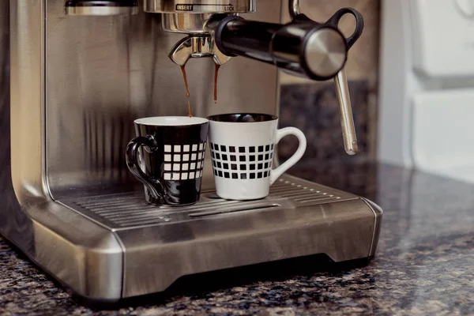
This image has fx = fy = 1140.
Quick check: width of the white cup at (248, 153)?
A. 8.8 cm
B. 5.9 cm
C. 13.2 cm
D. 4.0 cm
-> A.
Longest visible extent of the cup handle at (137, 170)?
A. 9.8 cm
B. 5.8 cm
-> B.
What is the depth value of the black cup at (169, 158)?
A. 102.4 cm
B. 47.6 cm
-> A.
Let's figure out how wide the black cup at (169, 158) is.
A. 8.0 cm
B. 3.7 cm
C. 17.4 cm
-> A.
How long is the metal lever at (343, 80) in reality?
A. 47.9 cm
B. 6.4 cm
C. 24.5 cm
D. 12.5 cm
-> D.
